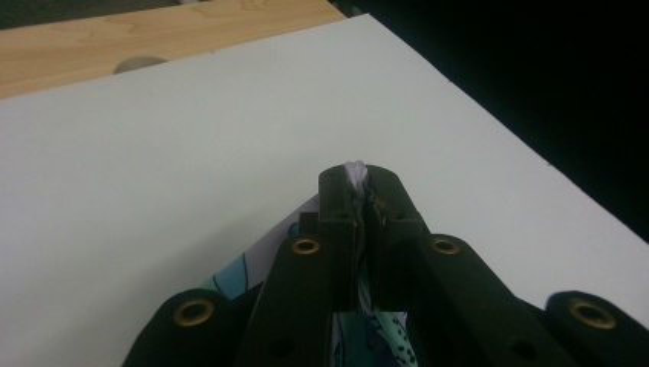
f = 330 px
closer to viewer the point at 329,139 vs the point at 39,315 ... the point at 39,315
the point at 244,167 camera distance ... 219 mm
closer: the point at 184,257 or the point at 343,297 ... the point at 343,297
